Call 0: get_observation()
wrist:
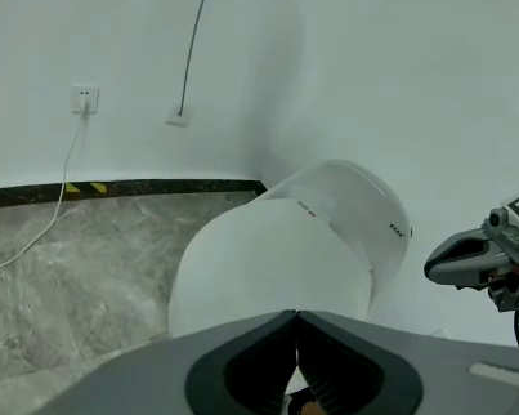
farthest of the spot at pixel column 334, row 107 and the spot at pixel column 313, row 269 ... The spot at pixel column 334, row 107.
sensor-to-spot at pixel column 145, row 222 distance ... 31.4 inches.
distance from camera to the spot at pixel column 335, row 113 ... 32.1 inches.
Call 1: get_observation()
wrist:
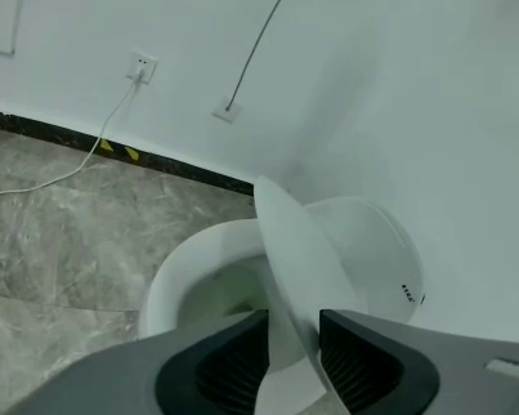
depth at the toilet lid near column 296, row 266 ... 4.6 inches.
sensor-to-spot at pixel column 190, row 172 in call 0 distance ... 38.1 inches.
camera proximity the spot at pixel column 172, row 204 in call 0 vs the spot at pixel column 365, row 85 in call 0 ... The spot at pixel column 365, row 85 in call 0.
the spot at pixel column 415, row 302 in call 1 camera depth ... 13.7 inches.
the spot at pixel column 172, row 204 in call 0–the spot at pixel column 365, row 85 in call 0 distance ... 40.8 inches.
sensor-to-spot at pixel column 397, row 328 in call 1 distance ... 2.2 inches.
